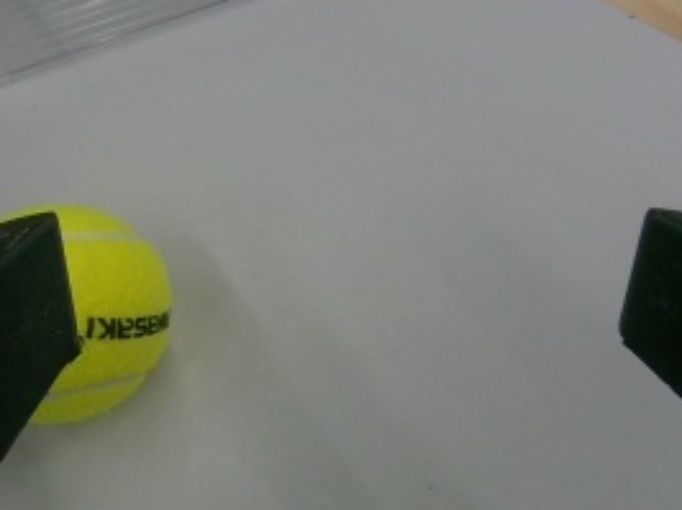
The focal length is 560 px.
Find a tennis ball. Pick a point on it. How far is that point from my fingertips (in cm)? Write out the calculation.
Where the fingertips would meet: at (350, 273), depth ≈ 11.2 cm
Tennis ball: at (121, 288), depth ≈ 15.5 cm
Forward = object depth - fingertip depth = 15.5 - 11.2 = 4.3 cm
Right of the fingertips ≈ -6.0 cm
Down from the fingertips ≈ 0.7 cm
Straight-line distance = √(forward² + right² + down²) = √(4.3² + (-6.0)² + 0.7²) = 7.4 cm
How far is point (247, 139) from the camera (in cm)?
27.3
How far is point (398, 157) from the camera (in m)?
0.27
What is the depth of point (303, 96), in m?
0.29
